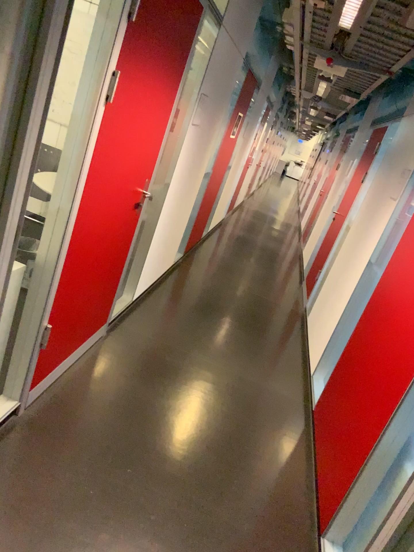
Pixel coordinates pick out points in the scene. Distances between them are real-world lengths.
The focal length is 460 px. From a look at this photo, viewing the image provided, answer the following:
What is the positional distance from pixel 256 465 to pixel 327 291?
2.01m

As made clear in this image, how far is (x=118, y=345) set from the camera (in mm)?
3078

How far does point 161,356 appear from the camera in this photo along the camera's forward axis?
316 cm

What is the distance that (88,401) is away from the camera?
8.00ft

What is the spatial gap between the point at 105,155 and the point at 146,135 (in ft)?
1.58

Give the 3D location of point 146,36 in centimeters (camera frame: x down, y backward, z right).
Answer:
(-98, -193, -25)

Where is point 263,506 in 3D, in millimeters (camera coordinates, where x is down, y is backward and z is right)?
(1128, -2182, 270)

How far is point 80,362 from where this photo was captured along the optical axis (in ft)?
8.99

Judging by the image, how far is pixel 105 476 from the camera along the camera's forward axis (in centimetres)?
201

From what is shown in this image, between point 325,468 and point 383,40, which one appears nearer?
point 325,468

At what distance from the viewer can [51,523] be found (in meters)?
1.73

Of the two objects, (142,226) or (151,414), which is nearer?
(151,414)

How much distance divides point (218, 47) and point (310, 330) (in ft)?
7.95

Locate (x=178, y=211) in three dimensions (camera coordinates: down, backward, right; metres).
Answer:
(-0.54, -4.19, -0.25)

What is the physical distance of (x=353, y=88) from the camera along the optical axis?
430 cm

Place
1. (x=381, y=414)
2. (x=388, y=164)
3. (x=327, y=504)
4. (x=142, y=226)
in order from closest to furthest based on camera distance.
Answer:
(x=381, y=414), (x=327, y=504), (x=142, y=226), (x=388, y=164)

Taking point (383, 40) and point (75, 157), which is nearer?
point (75, 157)

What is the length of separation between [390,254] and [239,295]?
2298 mm

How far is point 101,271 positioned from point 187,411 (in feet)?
3.14

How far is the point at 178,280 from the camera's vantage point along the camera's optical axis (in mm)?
4641

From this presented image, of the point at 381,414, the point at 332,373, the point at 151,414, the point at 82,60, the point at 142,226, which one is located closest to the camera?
the point at 82,60

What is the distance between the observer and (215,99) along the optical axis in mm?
3756

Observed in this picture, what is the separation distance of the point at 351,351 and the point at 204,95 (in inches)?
83.6
